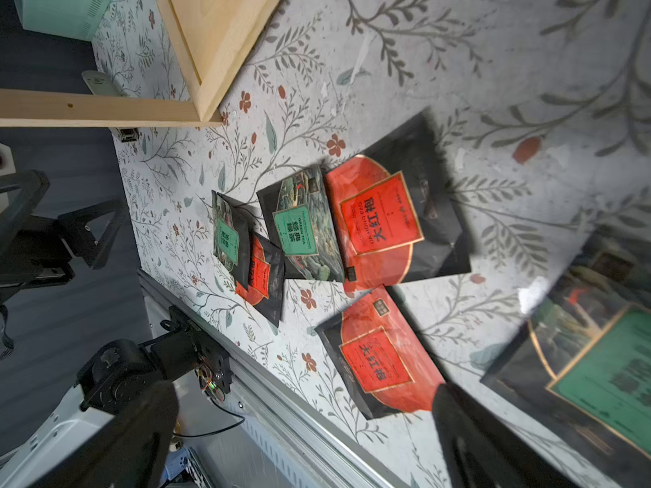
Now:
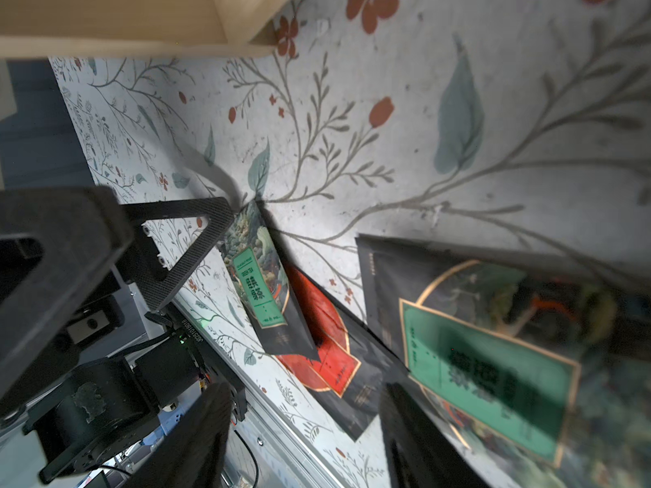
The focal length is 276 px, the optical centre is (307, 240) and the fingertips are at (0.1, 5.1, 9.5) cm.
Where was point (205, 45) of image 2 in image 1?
[188, 122]
